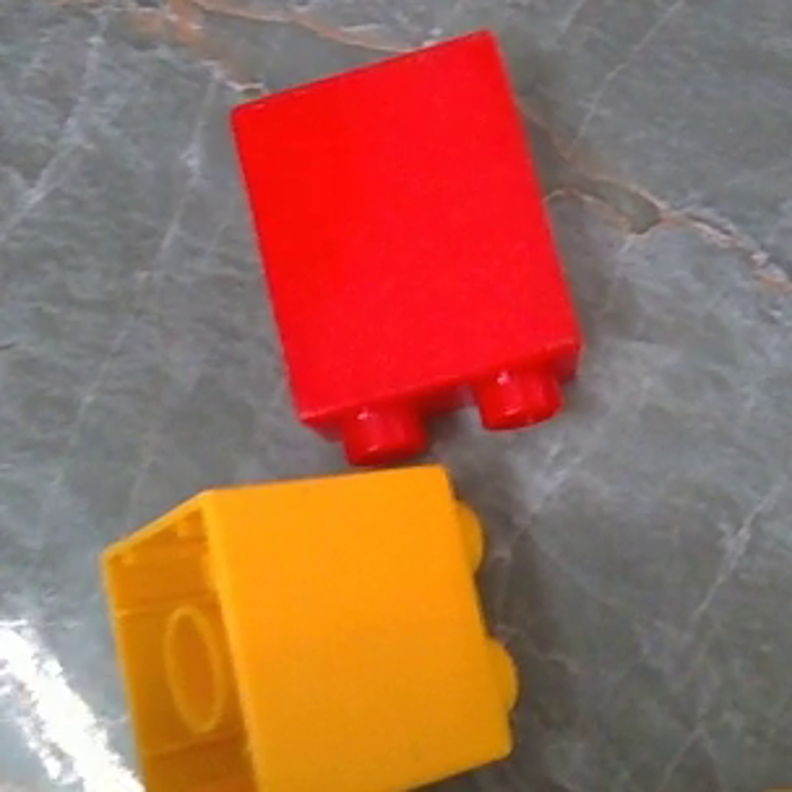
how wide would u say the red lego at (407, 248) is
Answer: ~3.1 centimetres
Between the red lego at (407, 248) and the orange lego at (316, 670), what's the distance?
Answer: ~4.6 centimetres
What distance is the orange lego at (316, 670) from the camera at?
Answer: ~9.5 centimetres
